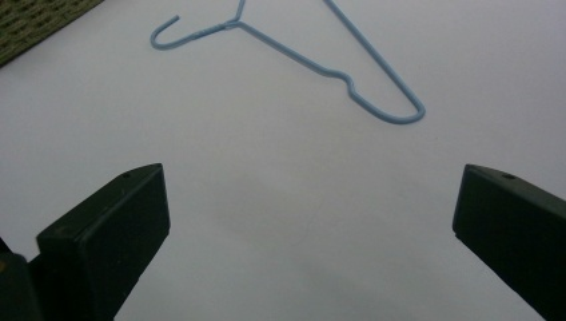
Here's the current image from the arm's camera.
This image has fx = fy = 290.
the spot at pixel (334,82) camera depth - 25.2 centimeters.
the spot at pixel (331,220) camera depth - 18.6 centimeters.
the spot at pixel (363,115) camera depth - 22.8 centimeters.
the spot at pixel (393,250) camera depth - 17.0 centimeters.
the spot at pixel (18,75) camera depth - 32.5 centimeters.
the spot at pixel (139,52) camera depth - 31.8 centimeters.
